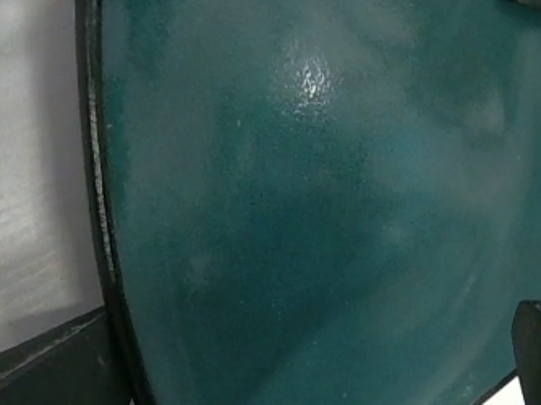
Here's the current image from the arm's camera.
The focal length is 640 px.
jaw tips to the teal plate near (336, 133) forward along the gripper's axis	4.4 cm
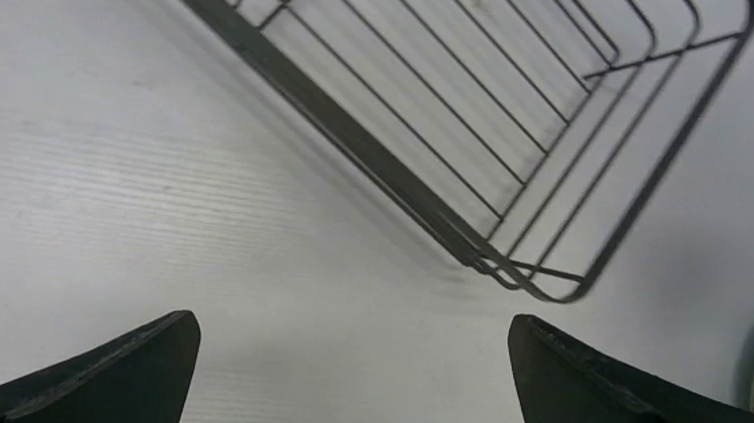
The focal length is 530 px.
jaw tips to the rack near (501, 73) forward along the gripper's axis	25.8 cm
